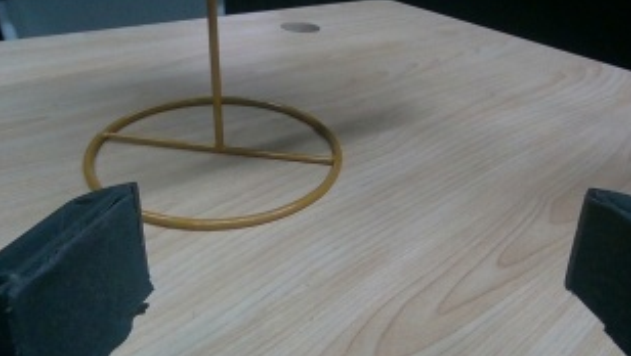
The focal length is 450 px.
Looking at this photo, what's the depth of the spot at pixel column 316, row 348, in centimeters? 17.2 centimeters
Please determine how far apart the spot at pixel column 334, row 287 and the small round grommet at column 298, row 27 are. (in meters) 0.435 meters
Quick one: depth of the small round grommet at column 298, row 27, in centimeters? 56.2 centimeters
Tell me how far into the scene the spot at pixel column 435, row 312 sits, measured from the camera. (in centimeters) 19.2 centimeters
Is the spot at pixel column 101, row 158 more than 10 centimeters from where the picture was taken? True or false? true
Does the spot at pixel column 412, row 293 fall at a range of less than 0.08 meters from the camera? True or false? false
